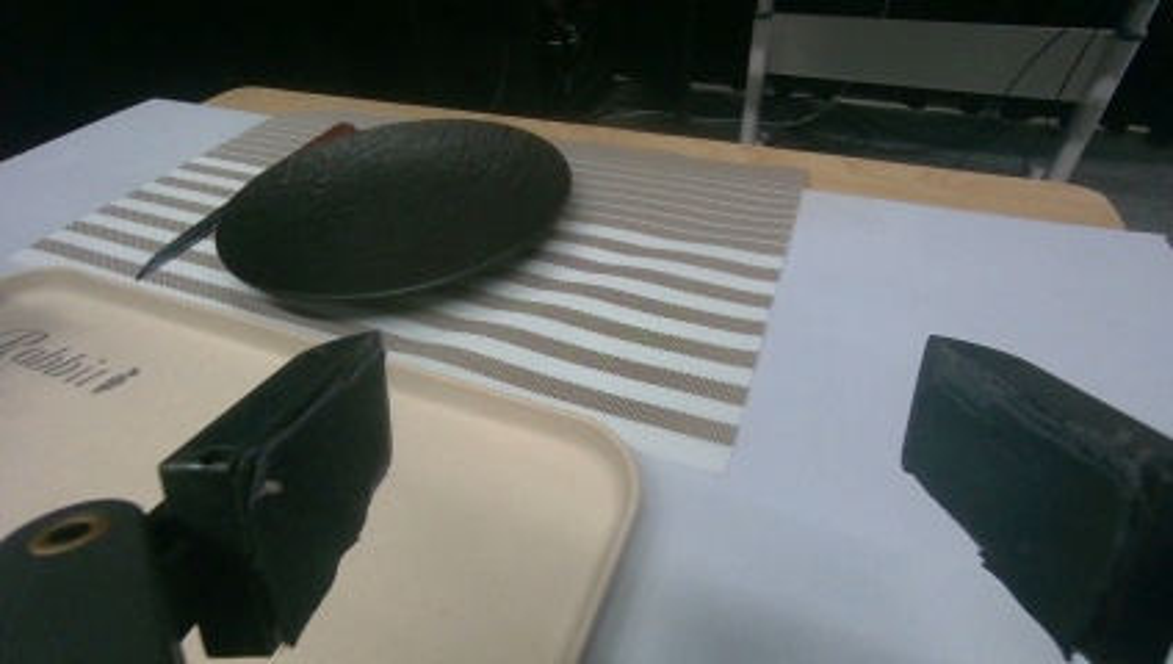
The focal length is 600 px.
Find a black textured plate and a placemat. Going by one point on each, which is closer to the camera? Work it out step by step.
Black textured plate: pixel (394, 211), depth ≈ 37.5 cm
Placemat: pixel (612, 327), depth ≈ 29.5 cm
Compare the depths: 29.5 < 37.5
Closer: placemat
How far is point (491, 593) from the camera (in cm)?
19.8
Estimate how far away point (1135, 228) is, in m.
1.402
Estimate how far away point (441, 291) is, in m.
0.323
